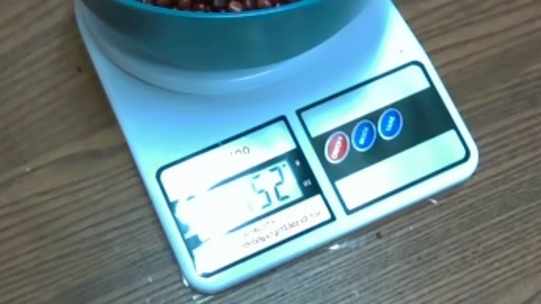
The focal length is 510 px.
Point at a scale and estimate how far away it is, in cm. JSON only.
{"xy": [287, 149], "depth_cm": 24.0}
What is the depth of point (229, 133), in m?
0.24
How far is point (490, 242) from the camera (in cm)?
24.6
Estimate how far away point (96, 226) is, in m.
0.25
